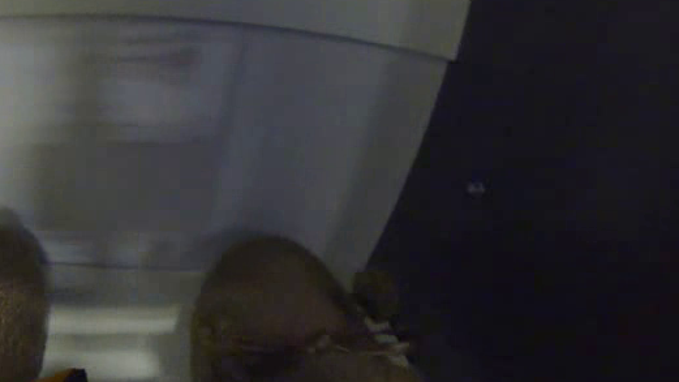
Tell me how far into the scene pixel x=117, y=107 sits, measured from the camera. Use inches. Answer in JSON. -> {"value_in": 6.4}
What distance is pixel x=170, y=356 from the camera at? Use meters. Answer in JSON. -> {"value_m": 0.184}
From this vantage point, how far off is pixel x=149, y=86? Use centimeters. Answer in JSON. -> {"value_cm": 16.3}
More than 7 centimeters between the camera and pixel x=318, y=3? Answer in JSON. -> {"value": true}
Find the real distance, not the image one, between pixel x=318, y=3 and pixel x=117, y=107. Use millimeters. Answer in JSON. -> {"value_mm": 102}
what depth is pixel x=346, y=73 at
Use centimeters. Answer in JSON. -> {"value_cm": 19.3}
